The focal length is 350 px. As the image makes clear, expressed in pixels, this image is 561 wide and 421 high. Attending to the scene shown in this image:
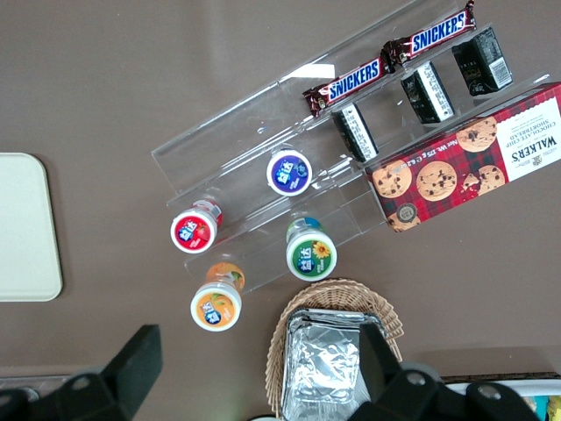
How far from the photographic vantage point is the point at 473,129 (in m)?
0.378

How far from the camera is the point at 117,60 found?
21.06 inches

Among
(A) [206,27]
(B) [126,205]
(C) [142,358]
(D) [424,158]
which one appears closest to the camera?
(C) [142,358]

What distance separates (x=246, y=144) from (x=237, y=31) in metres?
0.169

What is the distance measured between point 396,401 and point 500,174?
0.373 metres

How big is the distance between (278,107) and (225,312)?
323mm

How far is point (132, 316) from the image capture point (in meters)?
0.628

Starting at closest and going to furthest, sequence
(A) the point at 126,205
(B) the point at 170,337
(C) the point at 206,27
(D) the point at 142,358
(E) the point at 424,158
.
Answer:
1. (D) the point at 142,358
2. (E) the point at 424,158
3. (C) the point at 206,27
4. (A) the point at 126,205
5. (B) the point at 170,337

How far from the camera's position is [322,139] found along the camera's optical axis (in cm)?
56.5

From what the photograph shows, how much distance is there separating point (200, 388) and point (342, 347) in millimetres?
287

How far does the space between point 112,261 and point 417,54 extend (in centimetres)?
56.1

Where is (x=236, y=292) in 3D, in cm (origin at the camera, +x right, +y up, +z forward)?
(-5.9, -10.0, 41.1)

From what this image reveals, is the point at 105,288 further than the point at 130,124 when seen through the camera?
Yes

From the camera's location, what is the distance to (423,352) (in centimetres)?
65.3

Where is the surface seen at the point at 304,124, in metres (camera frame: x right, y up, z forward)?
(0.029, 0.129, 0.541)

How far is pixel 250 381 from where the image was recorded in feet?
2.139

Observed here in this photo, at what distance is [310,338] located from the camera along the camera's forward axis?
0.570m

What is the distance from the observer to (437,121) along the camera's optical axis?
41.2 centimetres

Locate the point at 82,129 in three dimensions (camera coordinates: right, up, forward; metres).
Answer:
(-0.320, 0.124, 0.552)

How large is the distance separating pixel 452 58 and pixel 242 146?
1.119 feet

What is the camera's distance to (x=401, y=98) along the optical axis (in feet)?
1.784

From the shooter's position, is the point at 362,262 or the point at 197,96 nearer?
the point at 197,96
